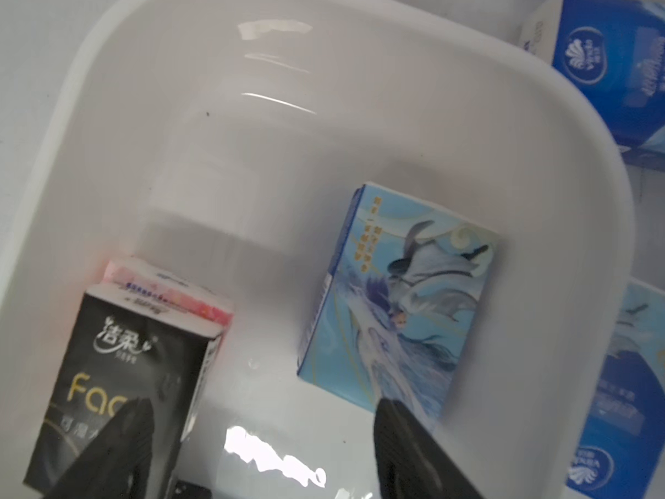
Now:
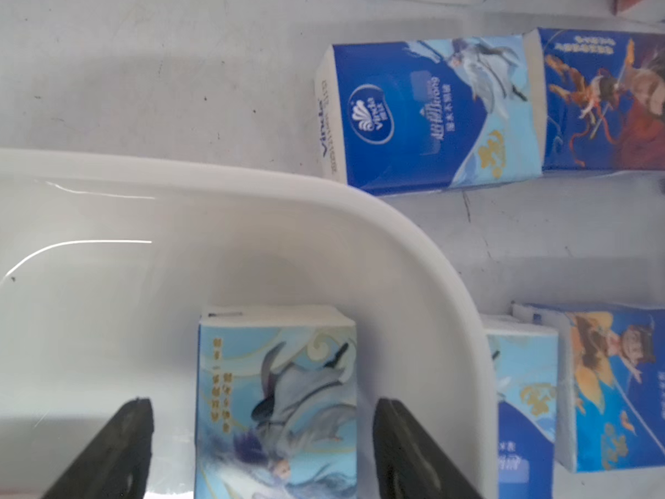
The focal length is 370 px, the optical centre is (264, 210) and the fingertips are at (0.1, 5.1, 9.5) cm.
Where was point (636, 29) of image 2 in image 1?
out of view
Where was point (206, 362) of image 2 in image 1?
[363, 213]
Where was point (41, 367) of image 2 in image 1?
[214, 187]
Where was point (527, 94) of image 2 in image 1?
out of view
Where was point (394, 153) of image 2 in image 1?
[596, 95]
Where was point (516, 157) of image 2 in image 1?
out of view
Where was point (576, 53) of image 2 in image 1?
out of view
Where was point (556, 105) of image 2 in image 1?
out of view
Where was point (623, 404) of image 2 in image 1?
out of view
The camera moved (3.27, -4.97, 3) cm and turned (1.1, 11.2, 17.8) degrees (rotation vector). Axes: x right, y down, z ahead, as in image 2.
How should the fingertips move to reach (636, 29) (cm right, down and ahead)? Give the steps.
Match in image 1: out of view, so can't triangulate
Estimated depth ≈ 17.8 cm
Right of the camera ≈ 18.0 cm
Down from the camera ≈ -8.1 cm
Offset = (right, down, depth) - fingertips = (18.0, -8.1, 17.8) - (0.1, 5.1, 9.5) = (17.9, -13.2, 8.3) cm
Would the fingertips close on that exact spot? no
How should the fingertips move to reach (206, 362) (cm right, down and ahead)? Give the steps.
Match in image 1: (363, 213)
Lens distortion: small
Without the rotation = (363, 213) rotated by (-1.1, -11.2, -17.8) degrees = (287, 201)
Parallax in y = 201 - 362 = -161 px
Pixels from centre = 201 - 210 = -9 px
Depth = (focal length × move down - pixels from centre × move ahead) / parallax = (370 × (-4.97) - (-9) × 3) / (-161) = (-1838.9 - (-27)) / (-161) = -1811.9 / (-161) = 11.3 cm
Right of the camera ≈ -1.7 cm
Down from the camera ≈ 4.3 cm
Offset = (right, down, depth) - fingertips = (-1.7, 4.3, 11.3) - (0.1, 5.1, 9.5) = (-1.8, -0.8, 1.8) cm
Would the fingertips close on that exact spot? no
